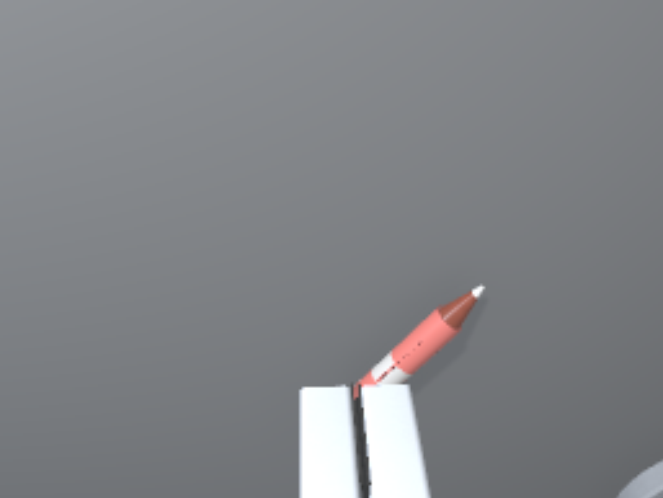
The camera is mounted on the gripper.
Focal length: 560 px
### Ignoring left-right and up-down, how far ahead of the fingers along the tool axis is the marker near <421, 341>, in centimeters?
9.4 cm

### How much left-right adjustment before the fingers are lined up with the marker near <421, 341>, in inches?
1.6 in to the right

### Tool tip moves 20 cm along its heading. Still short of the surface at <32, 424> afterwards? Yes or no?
no

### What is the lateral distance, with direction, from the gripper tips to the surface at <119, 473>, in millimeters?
129 mm to the left

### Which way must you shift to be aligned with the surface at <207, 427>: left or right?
left

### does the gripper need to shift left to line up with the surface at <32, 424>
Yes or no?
yes

